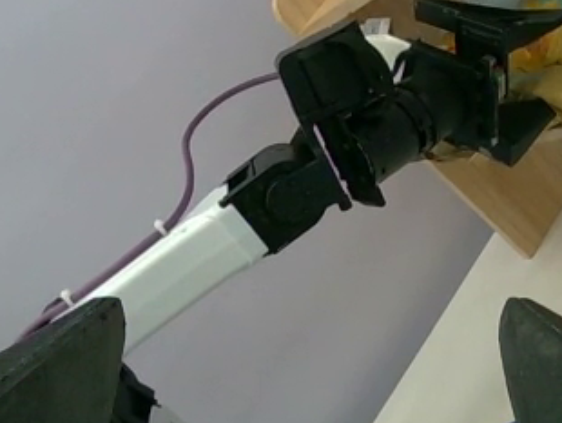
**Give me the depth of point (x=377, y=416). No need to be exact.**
around 98 cm

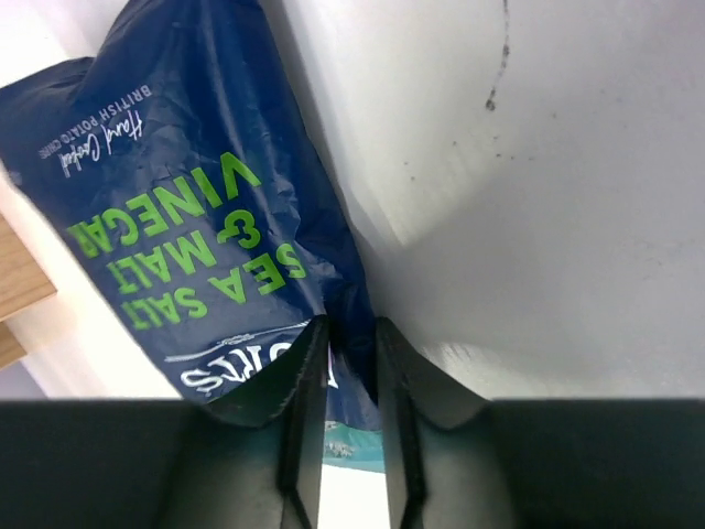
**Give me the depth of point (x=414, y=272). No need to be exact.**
around 13 cm

